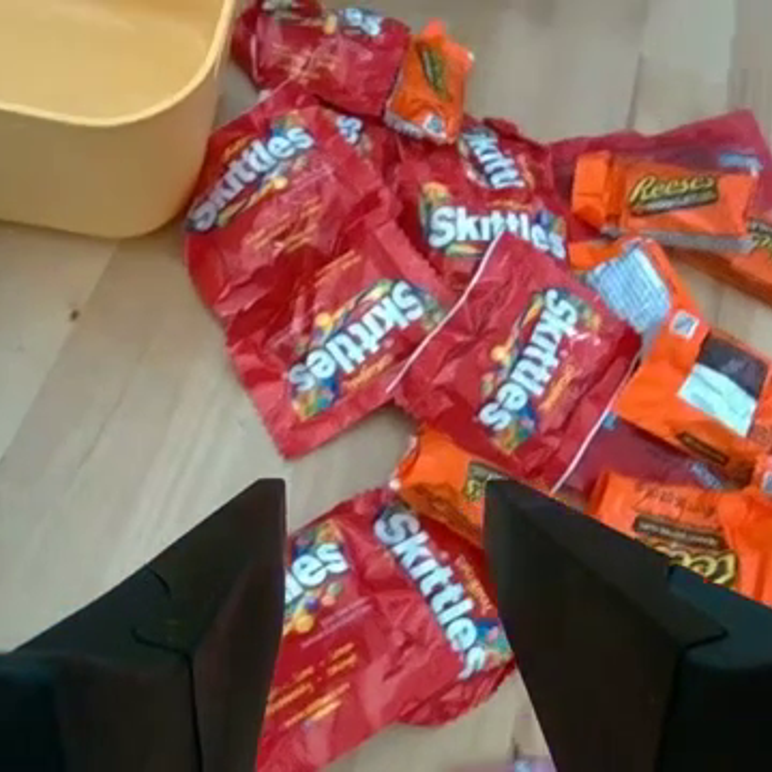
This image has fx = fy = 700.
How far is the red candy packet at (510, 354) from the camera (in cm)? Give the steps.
Physical span ~ 6.8 cm
Edges: (448, 315), (603, 414)
Span in pixels = sqrt((603 - 448)**2 + (414 - 315)**2) = 184 px
Distance from the camera = focal length * physical span / span in pixels = 700 * 6.8 / 184 = 25.9 cm
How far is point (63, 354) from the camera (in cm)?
24.9
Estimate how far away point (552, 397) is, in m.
0.25
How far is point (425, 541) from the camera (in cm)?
22.8
